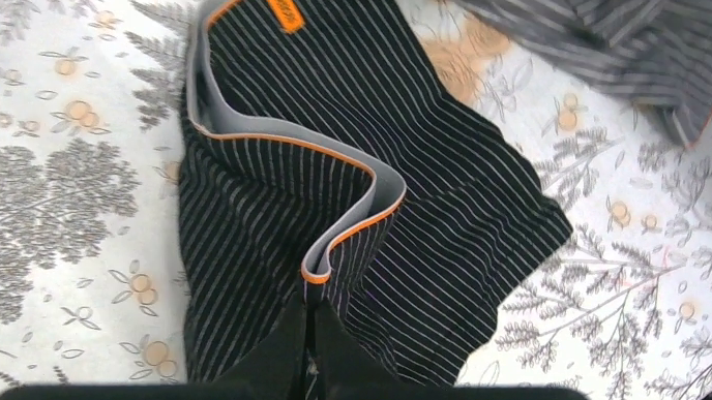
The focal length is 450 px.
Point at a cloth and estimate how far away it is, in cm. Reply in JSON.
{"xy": [328, 128], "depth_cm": 23.0}
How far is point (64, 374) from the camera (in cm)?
22.1
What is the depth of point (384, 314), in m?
0.228
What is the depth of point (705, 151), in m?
0.260
